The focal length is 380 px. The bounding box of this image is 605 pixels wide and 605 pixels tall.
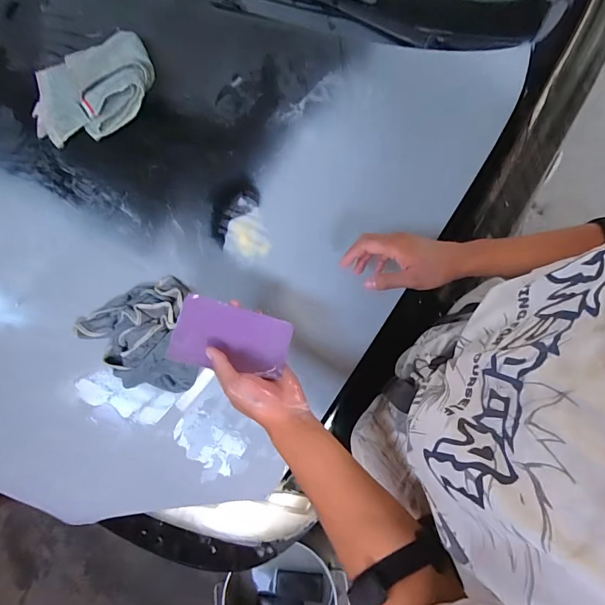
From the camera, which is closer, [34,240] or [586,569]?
[586,569]

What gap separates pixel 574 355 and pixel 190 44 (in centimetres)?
80.9

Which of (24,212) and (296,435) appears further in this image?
(24,212)

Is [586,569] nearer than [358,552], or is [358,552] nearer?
[586,569]

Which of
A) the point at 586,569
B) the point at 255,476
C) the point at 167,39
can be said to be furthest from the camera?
the point at 167,39

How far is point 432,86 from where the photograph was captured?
66.2 cm

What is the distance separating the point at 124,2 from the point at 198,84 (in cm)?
28.2

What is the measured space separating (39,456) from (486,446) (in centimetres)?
69.3

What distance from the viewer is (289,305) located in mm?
614

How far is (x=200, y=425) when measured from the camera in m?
0.59

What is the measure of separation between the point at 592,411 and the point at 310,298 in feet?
1.50

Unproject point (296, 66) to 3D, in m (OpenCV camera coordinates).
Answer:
(-0.011, -0.424, 0.683)

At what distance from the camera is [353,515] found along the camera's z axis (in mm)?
356

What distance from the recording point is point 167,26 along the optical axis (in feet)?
2.42

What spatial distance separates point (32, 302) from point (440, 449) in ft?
2.30

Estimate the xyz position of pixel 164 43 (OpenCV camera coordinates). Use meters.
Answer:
(-0.261, -0.492, 0.722)

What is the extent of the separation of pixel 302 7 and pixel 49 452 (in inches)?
37.33

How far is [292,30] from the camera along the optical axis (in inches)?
27.61

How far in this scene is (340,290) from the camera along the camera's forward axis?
62.2 cm

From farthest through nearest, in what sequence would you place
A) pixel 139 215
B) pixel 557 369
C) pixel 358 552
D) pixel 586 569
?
pixel 139 215
pixel 358 552
pixel 557 369
pixel 586 569

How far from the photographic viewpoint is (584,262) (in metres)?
0.29

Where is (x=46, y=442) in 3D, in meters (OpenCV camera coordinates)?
(-0.430, 0.235, 0.638)

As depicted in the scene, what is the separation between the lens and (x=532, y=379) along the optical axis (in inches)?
9.35
